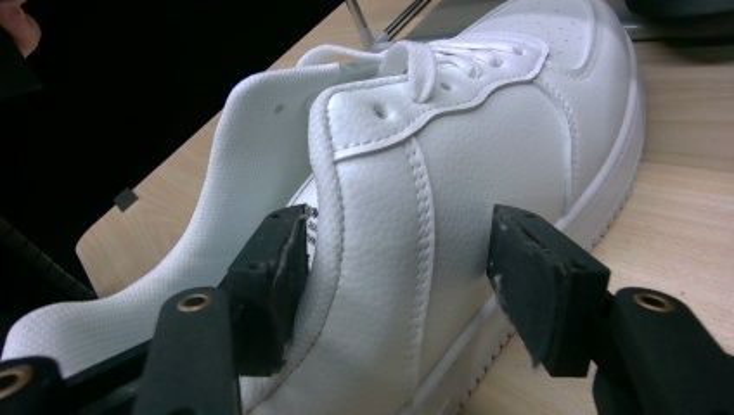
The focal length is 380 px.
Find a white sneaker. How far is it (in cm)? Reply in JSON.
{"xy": [482, 118], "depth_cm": 11.0}
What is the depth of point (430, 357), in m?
0.104
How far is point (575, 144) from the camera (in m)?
0.129
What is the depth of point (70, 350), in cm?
8.4
